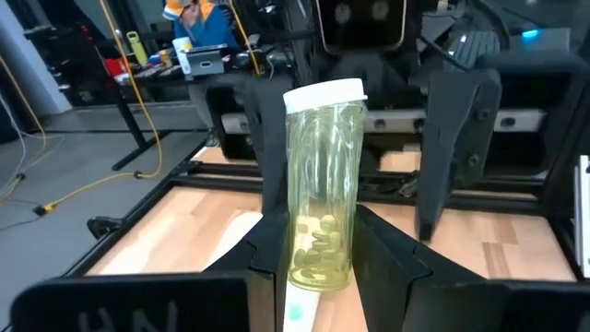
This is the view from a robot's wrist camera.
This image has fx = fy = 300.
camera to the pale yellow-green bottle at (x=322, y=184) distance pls The depth is 9.6 cm.
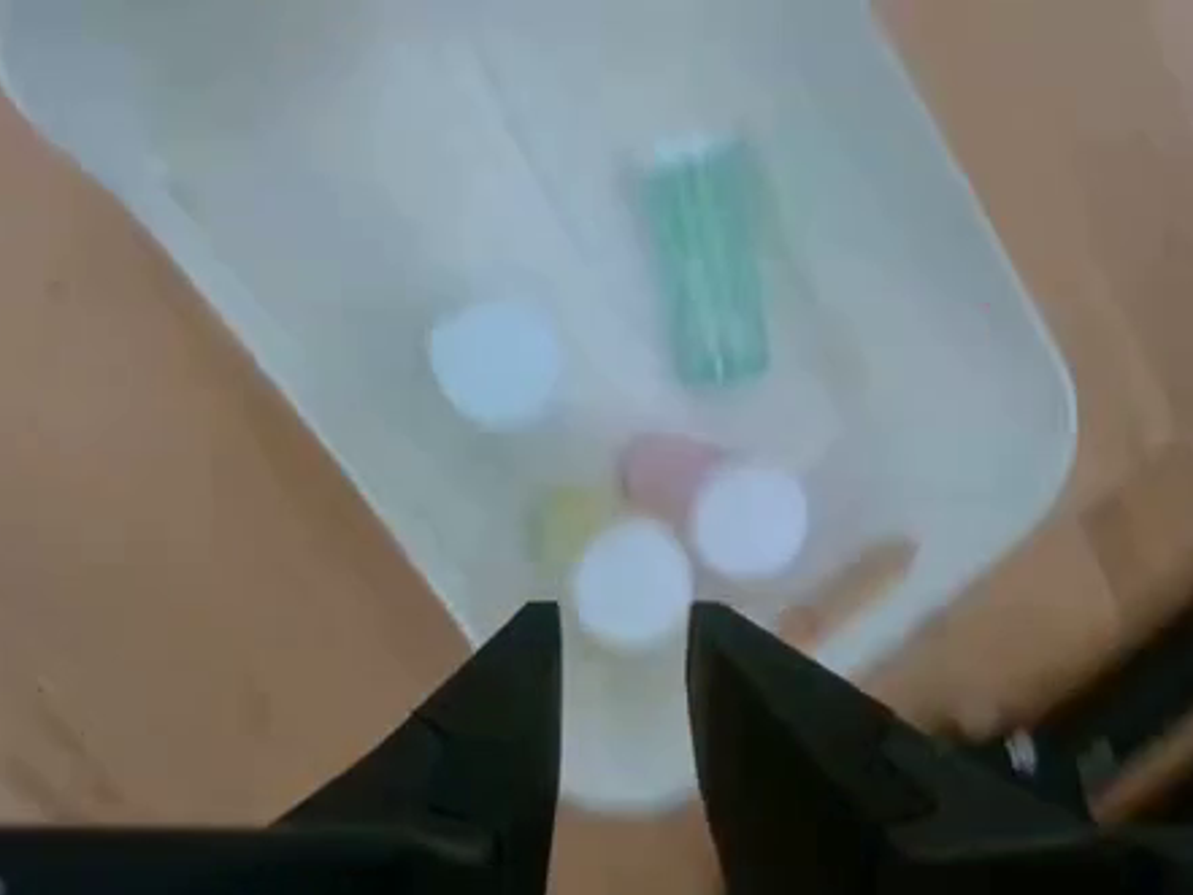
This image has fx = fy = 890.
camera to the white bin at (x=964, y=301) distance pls The depth is 26.4 cm.
